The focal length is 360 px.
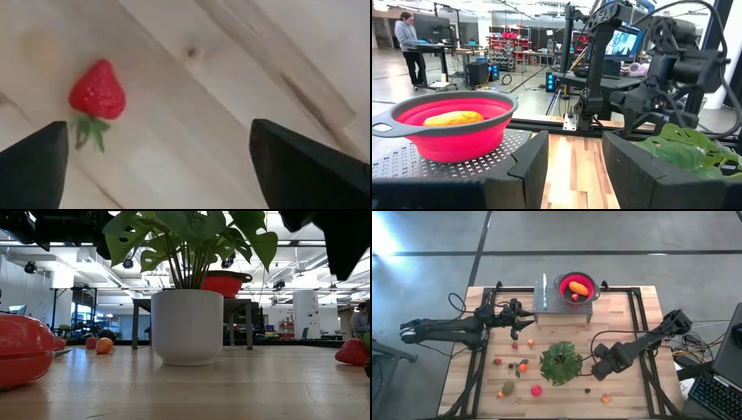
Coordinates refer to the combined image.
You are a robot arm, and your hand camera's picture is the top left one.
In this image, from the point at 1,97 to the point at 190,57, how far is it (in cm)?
11.8

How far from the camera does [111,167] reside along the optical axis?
0.23 meters

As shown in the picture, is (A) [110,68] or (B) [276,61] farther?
(B) [276,61]

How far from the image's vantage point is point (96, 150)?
0.750ft

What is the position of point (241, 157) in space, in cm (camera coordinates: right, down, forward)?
(3.6, 3.4, 24.9)

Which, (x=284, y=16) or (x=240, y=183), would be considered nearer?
(x=284, y=16)

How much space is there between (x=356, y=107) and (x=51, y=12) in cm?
20.3

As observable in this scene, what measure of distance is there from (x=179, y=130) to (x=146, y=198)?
0.05m

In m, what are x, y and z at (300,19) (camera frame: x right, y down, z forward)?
(0.070, -0.053, 0.232)

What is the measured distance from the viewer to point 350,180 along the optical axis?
0.242 feet

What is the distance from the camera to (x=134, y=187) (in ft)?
0.79

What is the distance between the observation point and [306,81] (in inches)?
9.57

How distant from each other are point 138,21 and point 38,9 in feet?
0.19

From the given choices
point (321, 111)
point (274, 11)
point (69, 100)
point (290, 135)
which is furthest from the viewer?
point (321, 111)

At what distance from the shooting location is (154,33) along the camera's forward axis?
217 millimetres

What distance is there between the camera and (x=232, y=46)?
228 mm

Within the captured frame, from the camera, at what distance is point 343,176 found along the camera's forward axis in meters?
0.08
